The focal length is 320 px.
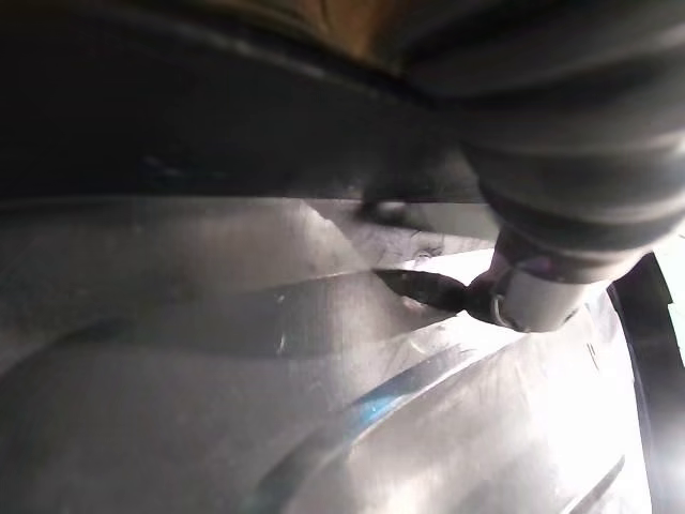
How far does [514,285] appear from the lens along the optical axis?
4.15 inches

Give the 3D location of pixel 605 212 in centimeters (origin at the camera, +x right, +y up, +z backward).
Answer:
(4.9, 1.0, -6.3)

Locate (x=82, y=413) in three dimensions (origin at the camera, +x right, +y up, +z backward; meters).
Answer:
(-0.058, -0.032, -0.070)

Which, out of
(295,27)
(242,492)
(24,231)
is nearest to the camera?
(295,27)

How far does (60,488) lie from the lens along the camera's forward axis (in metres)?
0.065

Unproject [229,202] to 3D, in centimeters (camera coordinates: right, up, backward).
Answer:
(-3.6, 1.9, -9.6)

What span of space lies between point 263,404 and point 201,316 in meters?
0.040

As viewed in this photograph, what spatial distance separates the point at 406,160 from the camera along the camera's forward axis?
0.089 m

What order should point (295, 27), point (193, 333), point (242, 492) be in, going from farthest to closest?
point (193, 333)
point (242, 492)
point (295, 27)

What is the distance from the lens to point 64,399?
68 millimetres

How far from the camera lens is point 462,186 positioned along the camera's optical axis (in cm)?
10.0

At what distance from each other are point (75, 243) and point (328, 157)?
6.1 centimetres

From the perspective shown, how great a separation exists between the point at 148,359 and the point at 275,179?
0.064 metres

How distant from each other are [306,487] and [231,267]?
7.5cm

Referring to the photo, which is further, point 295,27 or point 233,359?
point 233,359

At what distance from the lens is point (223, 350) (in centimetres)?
11.0

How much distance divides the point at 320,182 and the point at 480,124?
0.159ft

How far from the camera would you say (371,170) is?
9.1 centimetres

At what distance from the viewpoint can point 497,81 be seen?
4.8 cm

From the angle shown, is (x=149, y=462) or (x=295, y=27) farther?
(x=149, y=462)

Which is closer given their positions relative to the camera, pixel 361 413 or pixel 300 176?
pixel 300 176

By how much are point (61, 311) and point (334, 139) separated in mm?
90

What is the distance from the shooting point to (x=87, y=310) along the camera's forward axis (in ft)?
0.315
